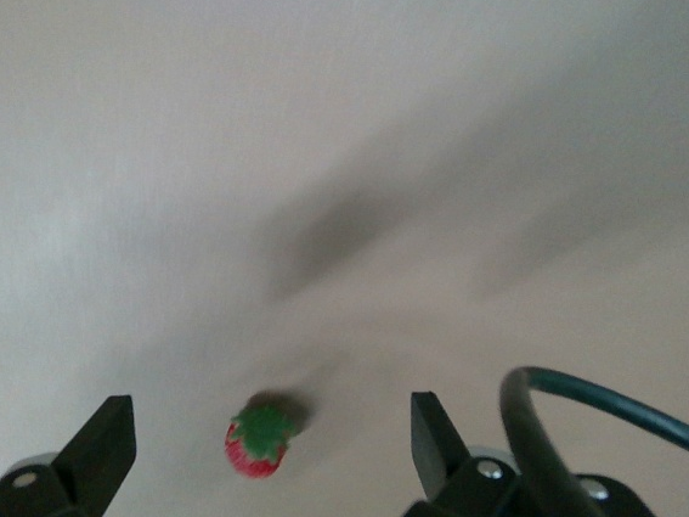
Input: Gripper-to-strawberry at (259, 432) alignment offset, please. I need it in cm. Answer in a sentence.
Output: Aligning the claw with the strawberry at (259, 432) in the gripper's frame takes 1.1 cm left and 4.9 cm down.
Input: What is the projected distance from the fingertips to the strawberry at (259, 432) along the approach direction, in cm? Answer in a sentence.
Output: Along where the gripper points, the separation between its tips and the strawberry at (259, 432) is 6.3 cm.
